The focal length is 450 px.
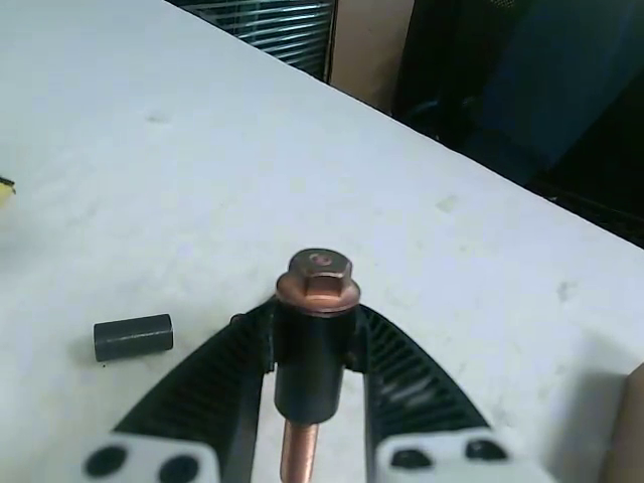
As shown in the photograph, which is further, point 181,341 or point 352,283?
point 181,341

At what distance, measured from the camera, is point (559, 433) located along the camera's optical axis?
23.7 centimetres

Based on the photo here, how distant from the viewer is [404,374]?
0.324ft

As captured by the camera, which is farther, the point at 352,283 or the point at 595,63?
the point at 595,63

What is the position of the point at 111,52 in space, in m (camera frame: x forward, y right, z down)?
(0.441, -0.213, -0.183)

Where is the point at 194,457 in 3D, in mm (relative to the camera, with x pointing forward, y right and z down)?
(74, -22, 35)

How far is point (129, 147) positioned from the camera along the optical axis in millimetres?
338

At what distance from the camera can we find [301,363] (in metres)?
0.119

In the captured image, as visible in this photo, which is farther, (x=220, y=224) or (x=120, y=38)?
(x=120, y=38)

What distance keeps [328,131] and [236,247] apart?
0.600ft

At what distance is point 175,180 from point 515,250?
0.257m

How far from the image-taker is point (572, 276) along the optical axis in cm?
34.0

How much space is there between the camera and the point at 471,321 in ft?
0.926

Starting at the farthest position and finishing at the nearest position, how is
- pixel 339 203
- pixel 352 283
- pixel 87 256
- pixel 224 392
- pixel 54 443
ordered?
pixel 339 203, pixel 87 256, pixel 54 443, pixel 352 283, pixel 224 392

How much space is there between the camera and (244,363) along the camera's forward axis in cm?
10.1

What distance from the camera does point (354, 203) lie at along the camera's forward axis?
1.141 ft

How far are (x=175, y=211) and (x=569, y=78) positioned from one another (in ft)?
1.164

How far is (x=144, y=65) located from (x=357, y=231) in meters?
0.280

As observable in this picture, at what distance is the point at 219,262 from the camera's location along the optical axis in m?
0.274

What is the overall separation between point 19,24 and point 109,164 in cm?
25.5

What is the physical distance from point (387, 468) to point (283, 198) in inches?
10.69

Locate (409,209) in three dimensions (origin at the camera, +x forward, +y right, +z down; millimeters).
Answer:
(358, 61, -25)

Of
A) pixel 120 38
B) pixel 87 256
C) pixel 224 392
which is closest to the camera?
pixel 224 392
